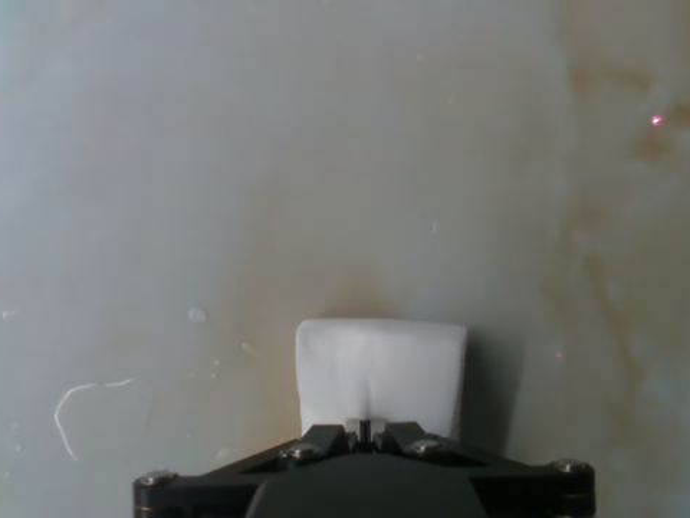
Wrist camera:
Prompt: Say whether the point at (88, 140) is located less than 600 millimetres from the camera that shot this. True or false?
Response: True.

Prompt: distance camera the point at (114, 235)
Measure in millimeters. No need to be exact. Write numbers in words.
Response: Two hundred eighty-eight millimetres.

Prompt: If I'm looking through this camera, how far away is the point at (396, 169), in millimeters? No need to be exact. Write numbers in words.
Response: Two hundred eighty-one millimetres.

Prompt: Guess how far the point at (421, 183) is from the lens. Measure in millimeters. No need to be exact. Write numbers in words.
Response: Two hundred eighty-one millimetres.

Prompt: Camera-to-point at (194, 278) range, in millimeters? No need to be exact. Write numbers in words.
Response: Two hundred eighty-six millimetres.

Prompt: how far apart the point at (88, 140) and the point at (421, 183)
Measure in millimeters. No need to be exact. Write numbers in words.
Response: One hundred forty-seven millimetres.

